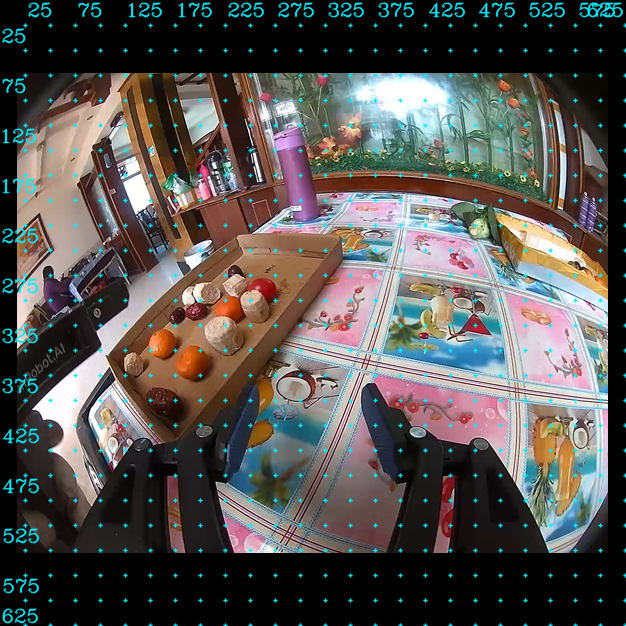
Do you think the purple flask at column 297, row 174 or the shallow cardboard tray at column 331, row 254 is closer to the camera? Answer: The shallow cardboard tray.
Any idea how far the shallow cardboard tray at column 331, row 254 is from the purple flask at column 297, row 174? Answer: 0.270 m.
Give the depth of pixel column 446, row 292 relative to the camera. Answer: 0.225 m.
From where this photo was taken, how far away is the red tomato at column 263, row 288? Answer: 0.250 m.
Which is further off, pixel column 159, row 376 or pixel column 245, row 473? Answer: Pixel column 159, row 376.
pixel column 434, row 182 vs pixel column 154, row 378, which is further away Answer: Pixel column 434, row 182.
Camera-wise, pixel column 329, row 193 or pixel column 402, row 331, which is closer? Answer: Pixel column 402, row 331.
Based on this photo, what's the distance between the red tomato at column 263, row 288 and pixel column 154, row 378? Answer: 0.167 m.
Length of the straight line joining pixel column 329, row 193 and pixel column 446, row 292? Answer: 0.491 m.
